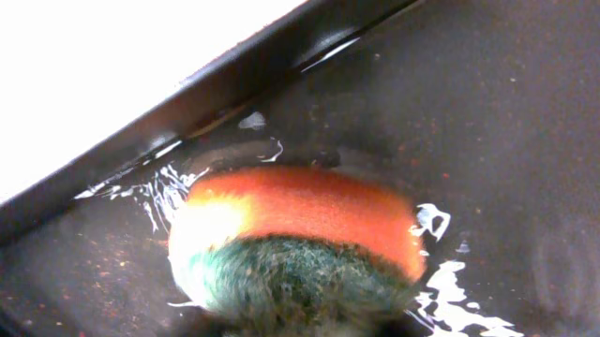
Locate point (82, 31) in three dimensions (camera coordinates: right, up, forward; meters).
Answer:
(-0.054, 0.034, 0.075)

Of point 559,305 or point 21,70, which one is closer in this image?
point 21,70

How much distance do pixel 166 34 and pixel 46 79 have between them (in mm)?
36

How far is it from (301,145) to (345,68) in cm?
2.2

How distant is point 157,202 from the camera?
0.087 meters

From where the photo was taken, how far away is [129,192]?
0.086 metres

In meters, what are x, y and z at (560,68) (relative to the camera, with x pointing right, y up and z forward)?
(0.064, 0.025, 0.074)

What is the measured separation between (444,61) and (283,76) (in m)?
0.039

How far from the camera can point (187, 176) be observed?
0.276ft

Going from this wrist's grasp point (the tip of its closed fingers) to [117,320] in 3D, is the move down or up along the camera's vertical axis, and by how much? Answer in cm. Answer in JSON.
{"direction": "down", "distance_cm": 2.1}

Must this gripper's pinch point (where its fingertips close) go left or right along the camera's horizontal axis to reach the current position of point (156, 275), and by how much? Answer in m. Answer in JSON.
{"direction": "left", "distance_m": 0.046}

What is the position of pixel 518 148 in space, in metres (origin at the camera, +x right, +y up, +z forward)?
(0.057, 0.006, 0.079)

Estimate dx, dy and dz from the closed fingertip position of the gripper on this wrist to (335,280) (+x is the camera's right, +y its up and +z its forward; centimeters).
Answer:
(0.9, 0.9, -2.8)

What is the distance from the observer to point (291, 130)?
0.079 m

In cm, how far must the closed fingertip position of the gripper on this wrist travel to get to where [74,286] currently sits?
7.7

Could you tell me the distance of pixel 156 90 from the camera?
78 millimetres

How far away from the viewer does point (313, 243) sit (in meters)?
0.069

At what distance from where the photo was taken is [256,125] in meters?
0.078

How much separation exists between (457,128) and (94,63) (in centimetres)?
9.4

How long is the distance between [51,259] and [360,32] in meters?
0.118

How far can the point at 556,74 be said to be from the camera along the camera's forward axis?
0.246 feet

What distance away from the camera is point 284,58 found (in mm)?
68

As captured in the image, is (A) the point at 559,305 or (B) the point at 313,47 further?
(A) the point at 559,305

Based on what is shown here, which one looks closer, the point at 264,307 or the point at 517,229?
the point at 264,307

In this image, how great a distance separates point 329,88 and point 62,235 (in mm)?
93
